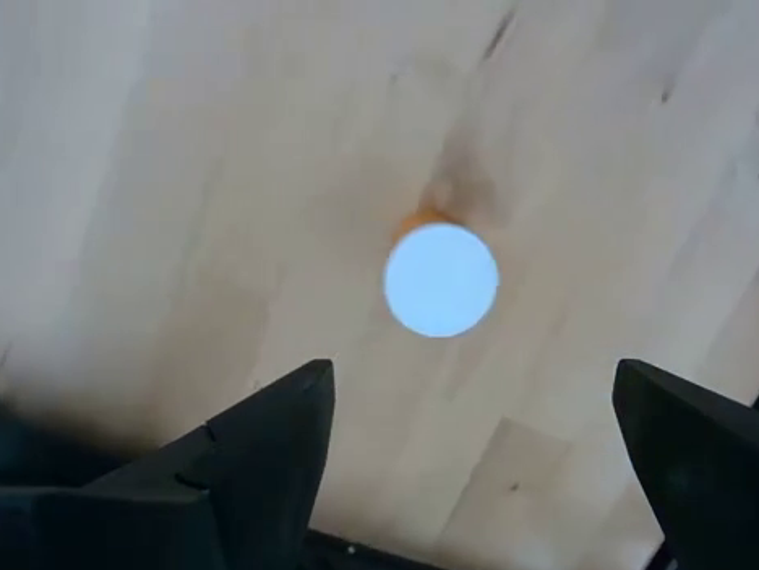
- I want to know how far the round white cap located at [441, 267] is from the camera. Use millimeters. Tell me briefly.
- The round white cap located at [441, 267] is at a depth of 206 mm.
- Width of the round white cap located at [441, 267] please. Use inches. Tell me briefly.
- The width across the round white cap located at [441, 267] works out to 1.8 in.
